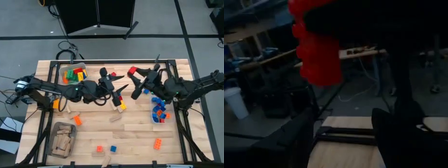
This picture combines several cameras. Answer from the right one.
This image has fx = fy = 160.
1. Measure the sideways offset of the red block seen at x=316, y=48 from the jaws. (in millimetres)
From here, 21 mm left.
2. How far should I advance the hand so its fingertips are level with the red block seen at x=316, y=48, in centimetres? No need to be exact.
2 cm in the pointing direction.
